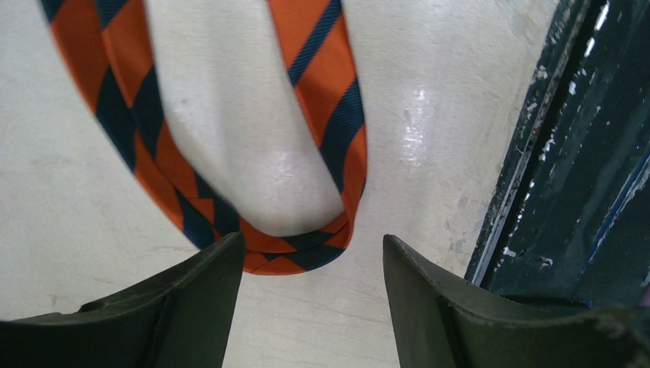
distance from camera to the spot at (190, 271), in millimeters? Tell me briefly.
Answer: The z-distance from the camera to the spot at (190, 271) is 97 mm.
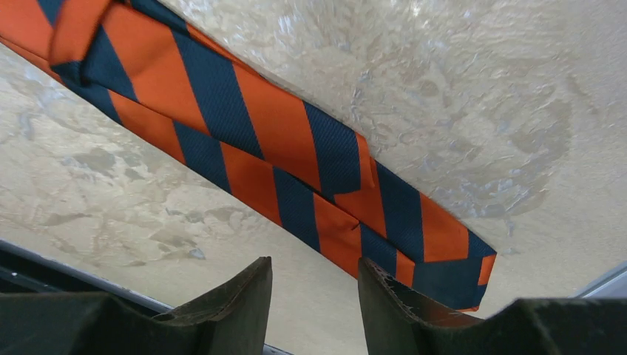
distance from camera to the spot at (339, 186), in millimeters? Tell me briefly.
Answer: The z-distance from the camera to the spot at (339, 186) is 158 mm.
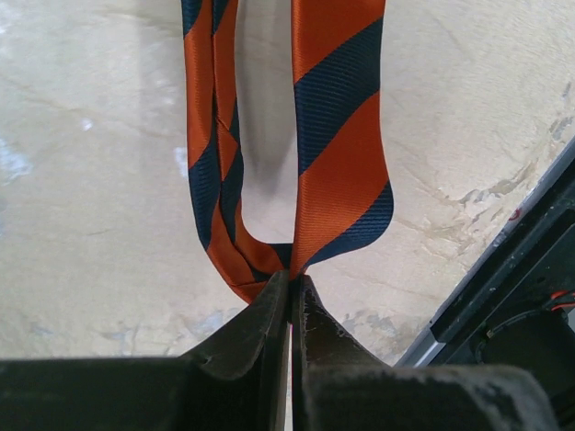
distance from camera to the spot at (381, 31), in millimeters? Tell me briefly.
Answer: The z-distance from the camera to the spot at (381, 31) is 134 mm.
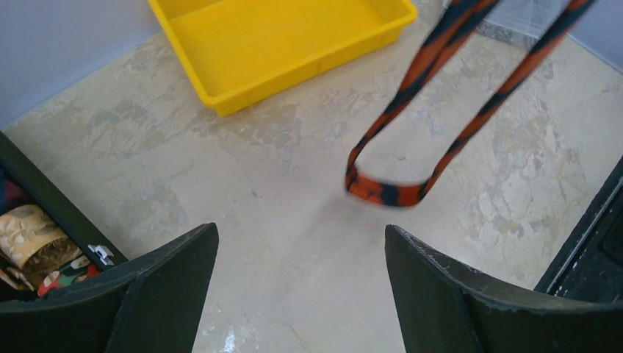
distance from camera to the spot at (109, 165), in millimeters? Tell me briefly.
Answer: The z-distance from the camera to the spot at (109, 165) is 455 mm.
